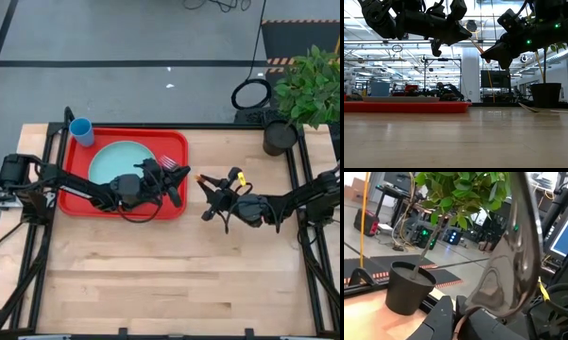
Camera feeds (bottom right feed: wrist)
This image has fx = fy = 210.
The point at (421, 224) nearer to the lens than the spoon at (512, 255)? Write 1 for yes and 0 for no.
0
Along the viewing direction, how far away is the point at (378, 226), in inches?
164.7 inches.
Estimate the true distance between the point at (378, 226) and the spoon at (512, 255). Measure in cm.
roughly 446.4 centimeters
